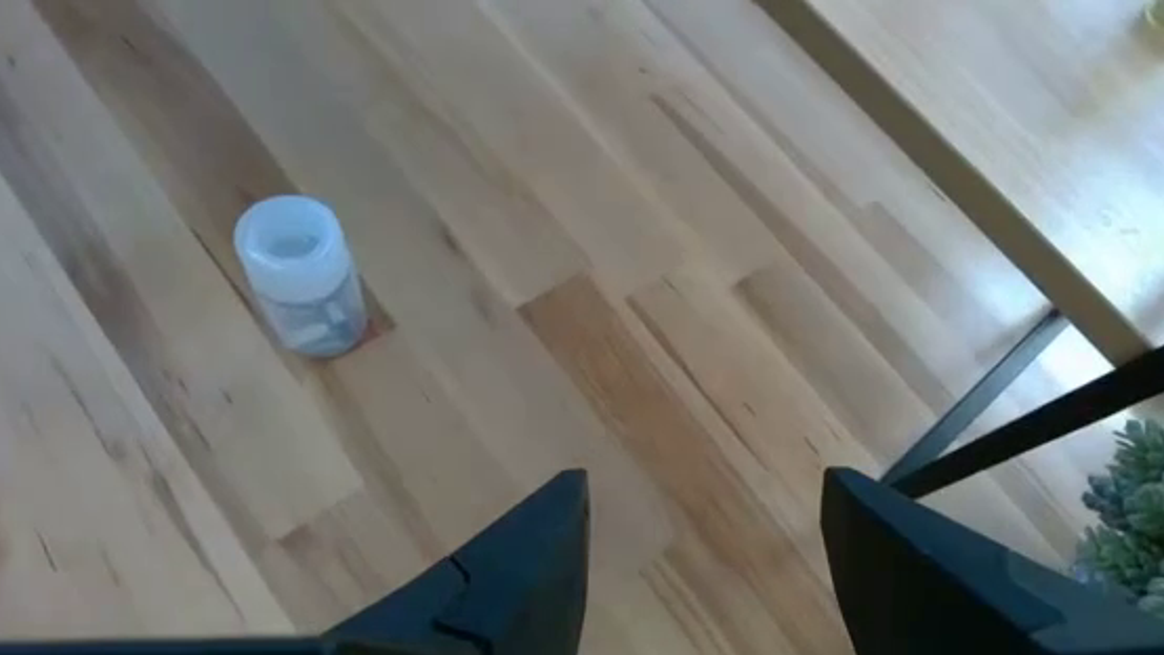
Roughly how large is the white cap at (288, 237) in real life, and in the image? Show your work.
True span: about 3.4 cm
Opposite edges: (275, 198), (309, 300)
Span in pixels = sqrt((309 - 275)^2 + (300 - 198)^2) = 108 px
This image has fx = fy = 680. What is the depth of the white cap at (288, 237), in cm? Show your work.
Distance = focal length * true span / span in pixels = 680 * 3.4 / 108 = 21.4 cm
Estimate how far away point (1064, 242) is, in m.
0.176
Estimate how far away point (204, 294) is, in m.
0.262
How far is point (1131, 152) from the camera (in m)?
0.199
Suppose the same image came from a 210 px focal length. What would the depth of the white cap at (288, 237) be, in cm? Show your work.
Distance = focal length * true span / span in pixels = 210 * 3.4 / 108 = 6.6 cm
